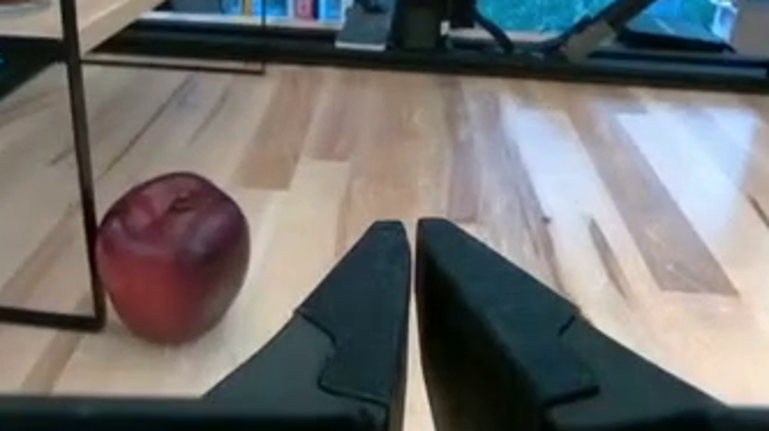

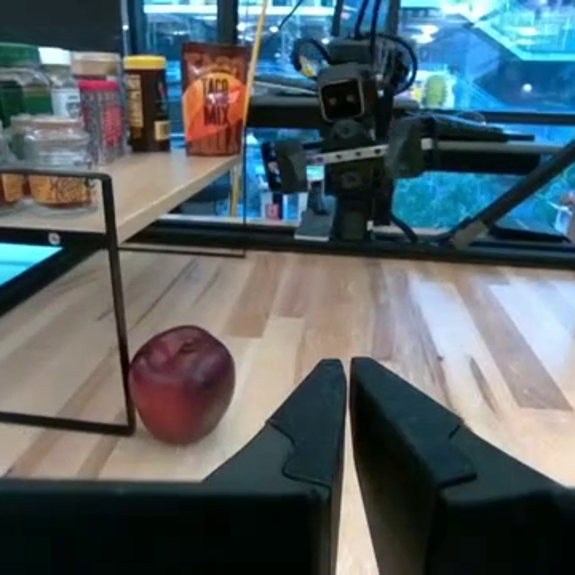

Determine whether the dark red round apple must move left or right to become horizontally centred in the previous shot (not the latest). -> Right.
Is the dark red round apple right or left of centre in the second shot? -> Left.
